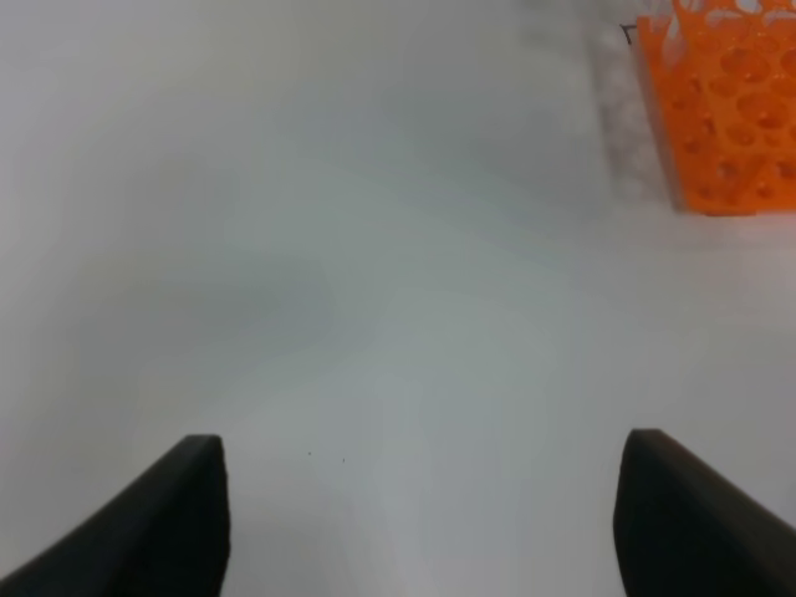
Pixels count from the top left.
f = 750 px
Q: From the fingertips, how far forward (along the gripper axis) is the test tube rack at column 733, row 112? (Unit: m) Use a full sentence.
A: Only counting the approach direction, the test tube rack at column 733, row 112 is forward of the fingertip plane by 0.332 m.
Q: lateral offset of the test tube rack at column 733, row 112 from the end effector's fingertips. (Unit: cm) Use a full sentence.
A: Laterally, the test tube rack at column 733, row 112 lies away from the gripper tips by 18.3 cm right.
